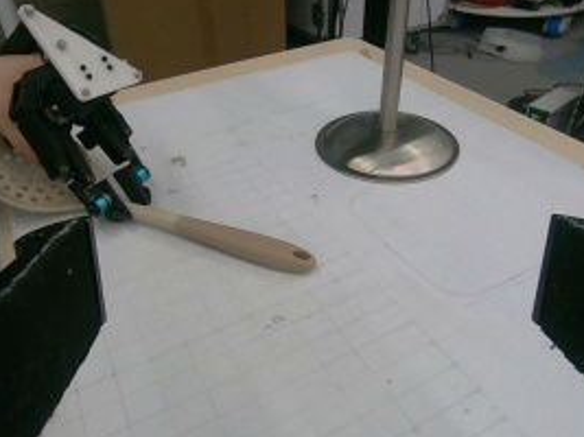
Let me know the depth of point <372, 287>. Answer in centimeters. 34.8 cm from the camera.
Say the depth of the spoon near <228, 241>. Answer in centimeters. Its depth is about 37.0 cm.
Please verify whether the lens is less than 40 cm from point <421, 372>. Yes
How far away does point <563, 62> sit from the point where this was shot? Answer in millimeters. Roughly 2604 mm.
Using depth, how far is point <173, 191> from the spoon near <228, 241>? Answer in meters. I get 0.114 m.
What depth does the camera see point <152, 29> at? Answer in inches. It's roughly 72.7 in from the lens.
